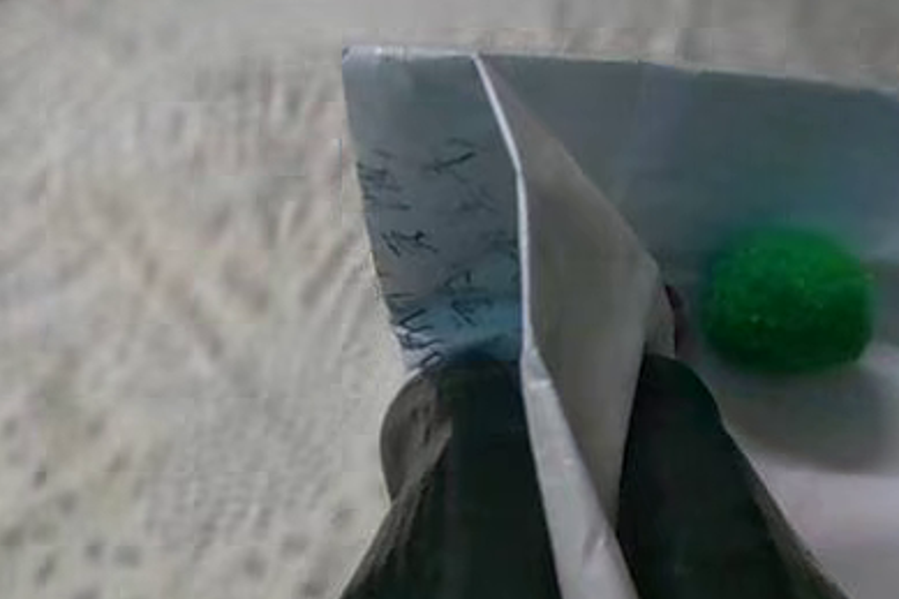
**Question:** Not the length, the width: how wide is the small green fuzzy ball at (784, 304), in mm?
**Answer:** Just about 20 mm.

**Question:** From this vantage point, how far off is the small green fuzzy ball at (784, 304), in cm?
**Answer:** Maybe 11 cm.

